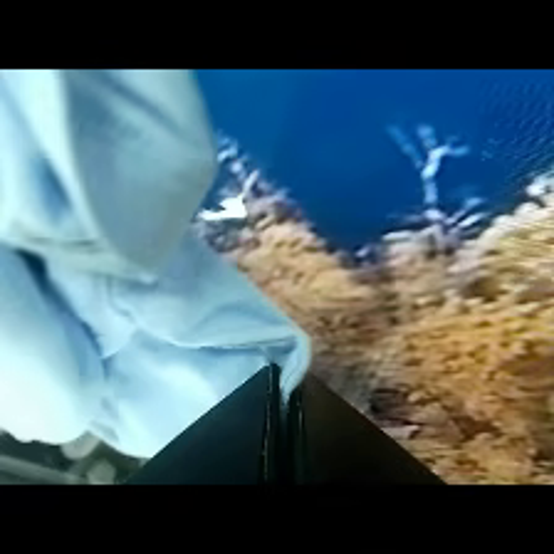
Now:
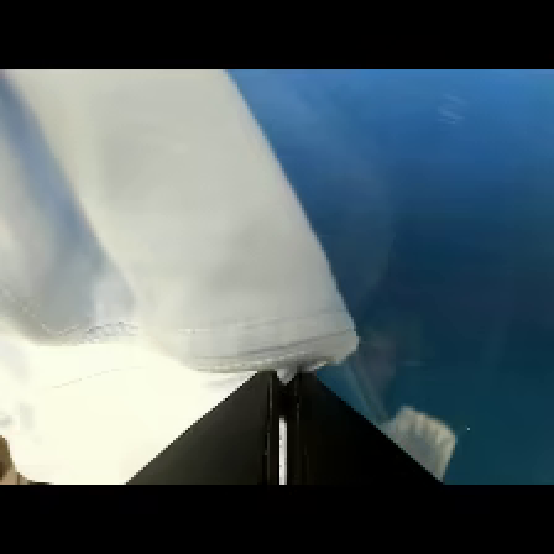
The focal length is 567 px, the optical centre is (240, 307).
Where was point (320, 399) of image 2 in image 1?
on the gripper
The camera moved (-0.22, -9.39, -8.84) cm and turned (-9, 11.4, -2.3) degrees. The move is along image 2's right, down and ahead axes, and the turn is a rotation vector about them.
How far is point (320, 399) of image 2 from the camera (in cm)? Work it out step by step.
Same point in image 1: it moves with the camera, so can't triangulate
Depth ≈ 14.4 cm
